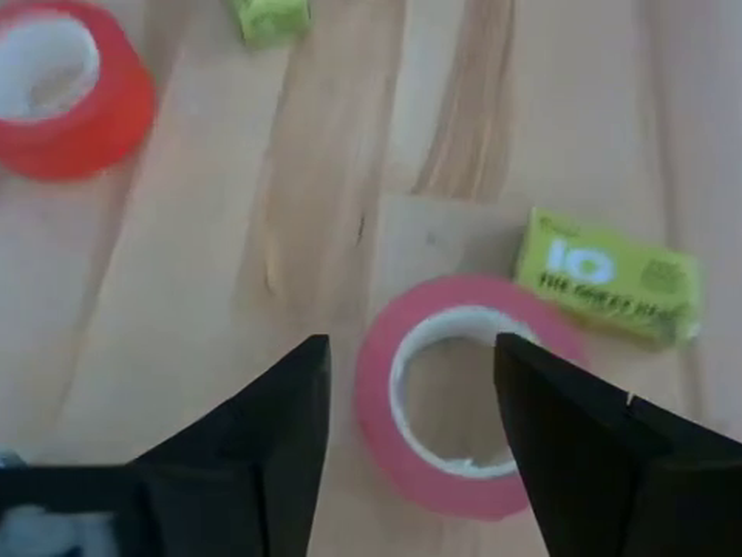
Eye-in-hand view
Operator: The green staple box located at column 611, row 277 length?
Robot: 5.3 centimeters
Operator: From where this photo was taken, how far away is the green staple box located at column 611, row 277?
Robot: 14.8 centimeters
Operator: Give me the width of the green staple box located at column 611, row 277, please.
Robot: 2.9 centimeters
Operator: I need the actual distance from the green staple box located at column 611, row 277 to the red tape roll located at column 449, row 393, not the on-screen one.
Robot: 5.9 centimeters
